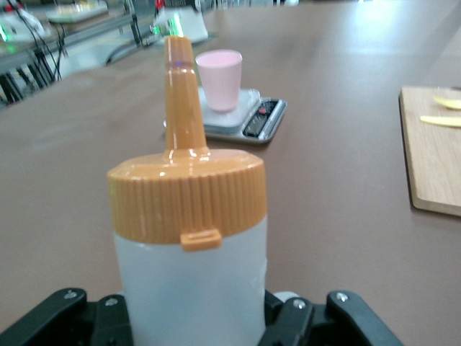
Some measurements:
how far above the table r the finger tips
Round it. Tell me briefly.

The drop is 0.12 metres.

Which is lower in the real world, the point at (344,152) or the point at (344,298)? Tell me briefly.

It's the point at (344,152).

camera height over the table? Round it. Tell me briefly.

The camera is at 0.26 metres.

